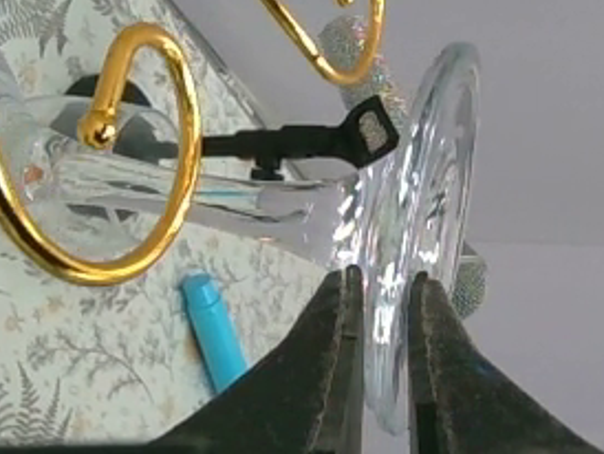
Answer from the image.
i need the depth for point (109, 5)
~26.7in
How far is point (128, 430) located from point (521, 364)?
~18.9in
What distance is there between point (197, 73) and point (572, 56)?
~13.3in
Tell me the distance from the camera to point (128, 430).
~28.0in
Estimate depth: point (223, 146).
~24.5in
Compute the depth of point (521, 364) in camera coordinates.
~39.0in
